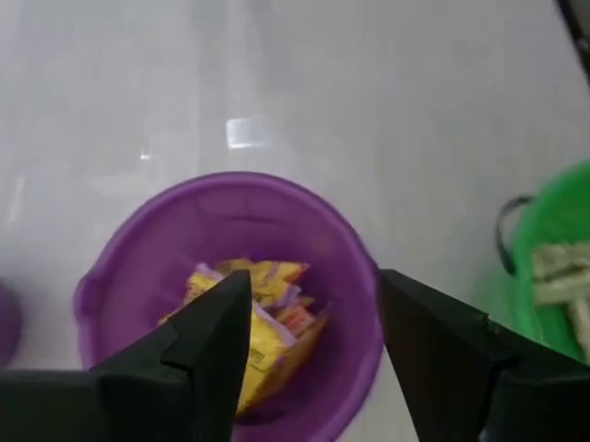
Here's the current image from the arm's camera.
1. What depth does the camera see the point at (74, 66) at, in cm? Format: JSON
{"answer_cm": 43.7}
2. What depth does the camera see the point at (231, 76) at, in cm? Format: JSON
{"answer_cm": 42.5}
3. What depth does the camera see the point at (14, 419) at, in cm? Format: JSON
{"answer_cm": 3.5}
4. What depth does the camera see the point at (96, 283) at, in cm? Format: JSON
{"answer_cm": 21.8}
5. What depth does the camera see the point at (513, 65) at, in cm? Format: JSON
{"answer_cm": 41.5}
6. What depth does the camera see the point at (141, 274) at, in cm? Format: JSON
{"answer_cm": 24.8}
